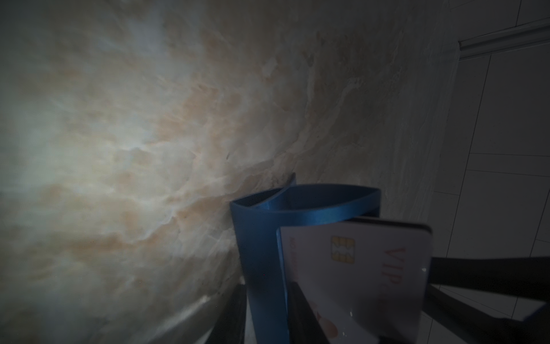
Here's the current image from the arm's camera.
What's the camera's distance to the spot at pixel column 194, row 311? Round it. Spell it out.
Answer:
eight centimetres
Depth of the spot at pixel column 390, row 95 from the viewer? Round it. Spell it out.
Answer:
nineteen centimetres
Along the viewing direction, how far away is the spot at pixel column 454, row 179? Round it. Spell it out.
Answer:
fifty-one centimetres
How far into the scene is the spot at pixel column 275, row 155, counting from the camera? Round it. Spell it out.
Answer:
ten centimetres
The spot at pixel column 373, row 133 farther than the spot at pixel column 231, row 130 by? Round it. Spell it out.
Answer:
ten centimetres
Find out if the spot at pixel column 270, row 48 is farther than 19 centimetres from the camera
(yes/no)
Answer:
no
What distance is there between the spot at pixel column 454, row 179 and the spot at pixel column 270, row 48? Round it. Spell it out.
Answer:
sixty-five centimetres
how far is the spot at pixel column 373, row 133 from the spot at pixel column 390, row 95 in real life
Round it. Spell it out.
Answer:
five centimetres
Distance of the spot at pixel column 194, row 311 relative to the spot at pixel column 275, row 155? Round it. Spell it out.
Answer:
seven centimetres
